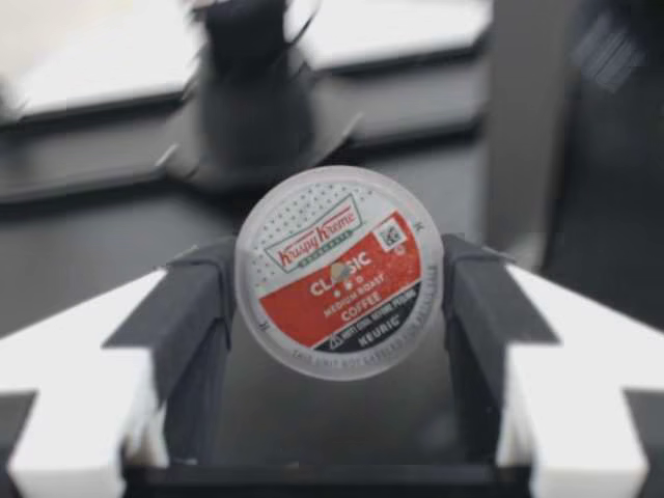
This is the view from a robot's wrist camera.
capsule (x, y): (339,272)
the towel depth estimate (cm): No towel in this image
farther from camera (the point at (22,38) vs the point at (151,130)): point at (22,38)
